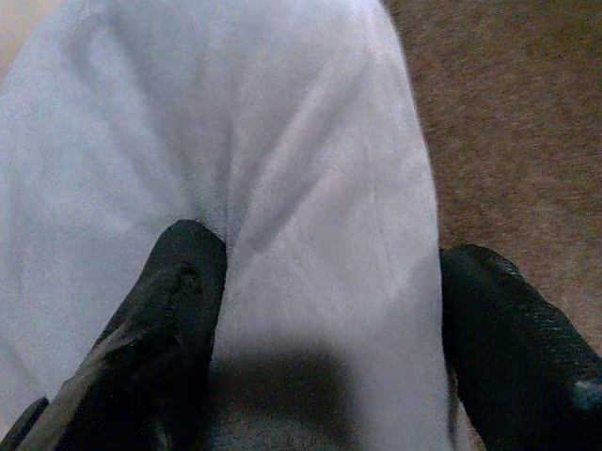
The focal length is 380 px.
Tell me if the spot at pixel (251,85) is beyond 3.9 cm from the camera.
yes
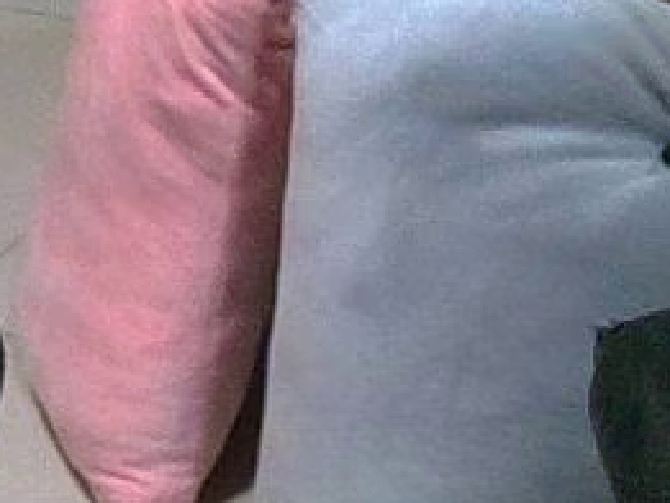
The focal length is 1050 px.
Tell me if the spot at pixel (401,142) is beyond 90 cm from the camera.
no
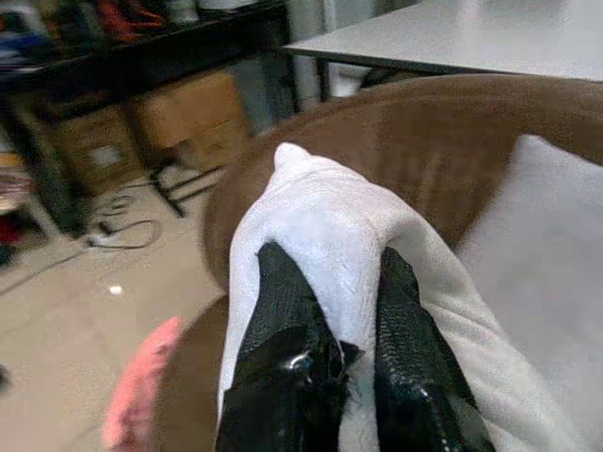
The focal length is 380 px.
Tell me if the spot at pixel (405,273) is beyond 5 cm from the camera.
yes
